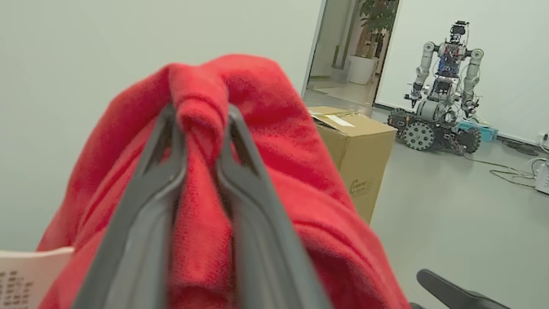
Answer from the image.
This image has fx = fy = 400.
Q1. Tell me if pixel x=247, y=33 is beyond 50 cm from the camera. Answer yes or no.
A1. Yes

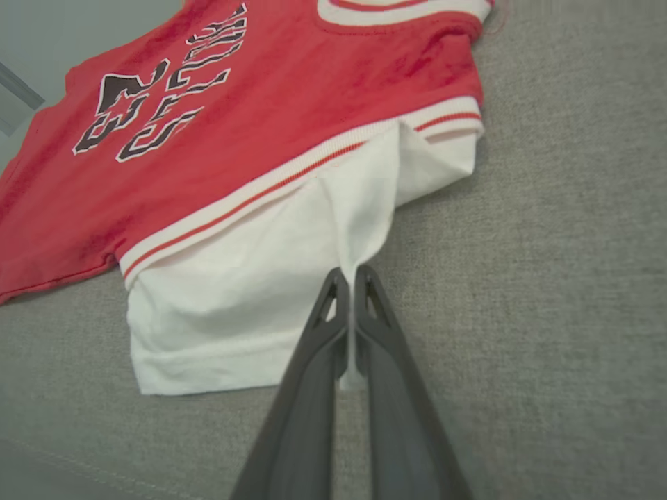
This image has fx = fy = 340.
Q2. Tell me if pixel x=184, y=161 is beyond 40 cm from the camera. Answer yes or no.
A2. No

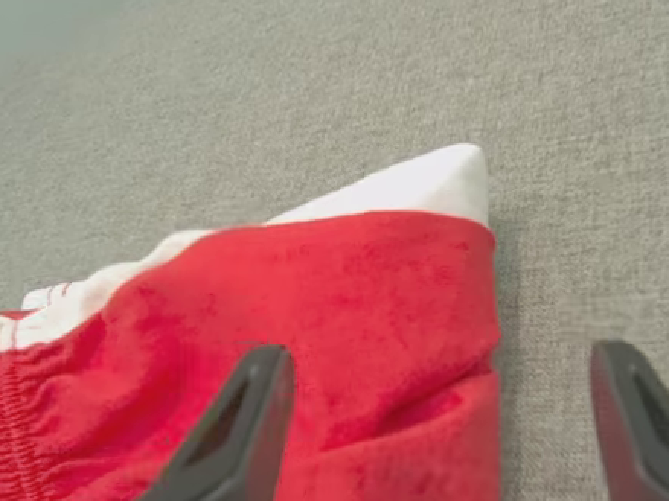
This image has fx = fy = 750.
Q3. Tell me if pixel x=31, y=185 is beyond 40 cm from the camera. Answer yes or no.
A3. No

